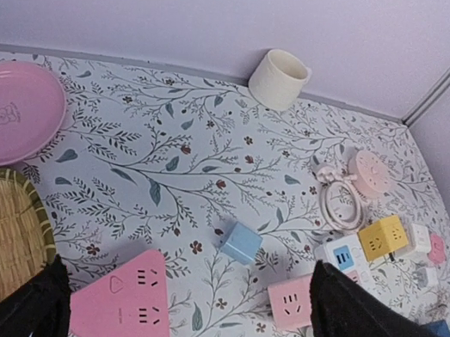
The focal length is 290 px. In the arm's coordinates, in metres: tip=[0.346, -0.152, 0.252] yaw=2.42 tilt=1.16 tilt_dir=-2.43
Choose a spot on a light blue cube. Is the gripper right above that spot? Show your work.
Light blue cube: pixel (242, 245)
Going straight down, the gripper lands at: (127, 316)
Gap right in the picture ~ 0.134 m
Gap up in the picture ~ 0.094 m
Picture right, in the arm's axes = (cos(yaw), sin(yaw)) = (cos(2.42), sin(2.42)) = (-0.751, 0.661)
Picture up, in the arm's axes = (-sin(yaw), cos(yaw)) = (-0.661, -0.751)
Move = gap right * picture right + gap up * picture up = 0.134 * (-0.751, 0.661) + 0.094 * (-0.661, -0.751) = (-0.163, 0.018) m
Target = tip + move = (0.346, -0.152) + (-0.163, 0.018) = (0.183, -0.134) m
Distance to move = sqrt((-0.163)**2 + 0.018**2) = 0.164 m
Lined up (within 0.02 m)? 0.164 >= 0.02, so no
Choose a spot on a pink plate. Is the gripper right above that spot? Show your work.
Pink plate: pixel (3, 112)
Going straight down, the gripper lands at: (127, 316)
Gap right in the picture ~ -0.218 m
Gap up in the picture ~ 0.248 m
Picture right, in the arm's axes = (cos(yaw), sin(yaw)) = (cos(2.42), sin(2.42)) = (-0.751, 0.661)
Picture up, in the arm's axes = (-sin(yaw), cos(yaw)) = (-0.661, -0.751)
Move = gap right * picture right + gap up * picture up = -0.218 * (-0.751, 0.661) + 0.248 * (-0.661, -0.751) = (0.000, -0.330) m
Target = tip + move = (0.346, -0.152) + (0.000, -0.330) = (0.346, -0.482) m
Distance to move = sqrt(0.000**2 + (-0.330)**2) = 0.330 m
Lined up (within 0.02 m)? 0.330 >= 0.02, so no
